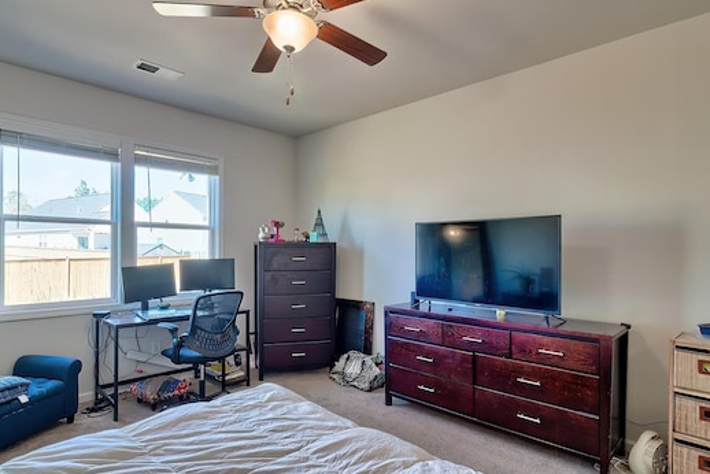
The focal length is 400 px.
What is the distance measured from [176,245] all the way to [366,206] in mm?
2106

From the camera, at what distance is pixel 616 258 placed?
9.54 feet

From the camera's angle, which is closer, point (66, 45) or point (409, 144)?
point (66, 45)

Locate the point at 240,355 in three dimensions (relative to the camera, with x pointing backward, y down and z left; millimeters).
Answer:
(-4298, 1307, 1265)

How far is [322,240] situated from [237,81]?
193 cm

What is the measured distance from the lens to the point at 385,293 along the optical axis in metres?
4.26

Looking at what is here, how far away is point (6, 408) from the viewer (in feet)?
8.04

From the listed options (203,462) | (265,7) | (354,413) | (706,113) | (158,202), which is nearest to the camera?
(203,462)

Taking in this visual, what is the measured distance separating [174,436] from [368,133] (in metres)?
3.70

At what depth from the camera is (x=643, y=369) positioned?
278cm

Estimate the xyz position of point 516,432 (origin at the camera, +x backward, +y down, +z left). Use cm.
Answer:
(-275, 133, -109)

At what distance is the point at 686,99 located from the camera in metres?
2.70

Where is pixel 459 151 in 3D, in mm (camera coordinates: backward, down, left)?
(-3739, -776, -945)

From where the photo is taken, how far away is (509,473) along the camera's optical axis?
245cm

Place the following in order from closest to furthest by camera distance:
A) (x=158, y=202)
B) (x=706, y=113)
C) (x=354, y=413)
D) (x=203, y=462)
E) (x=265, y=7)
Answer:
(x=203, y=462) → (x=265, y=7) → (x=706, y=113) → (x=354, y=413) → (x=158, y=202)

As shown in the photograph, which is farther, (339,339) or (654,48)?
(339,339)

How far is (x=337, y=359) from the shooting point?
4.53m

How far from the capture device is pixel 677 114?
2.72 meters

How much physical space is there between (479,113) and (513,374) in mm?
2186

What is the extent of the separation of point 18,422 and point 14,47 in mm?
2647

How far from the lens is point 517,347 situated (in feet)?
9.09

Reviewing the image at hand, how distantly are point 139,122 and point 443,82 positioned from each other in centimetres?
290

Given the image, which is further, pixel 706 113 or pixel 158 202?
pixel 158 202
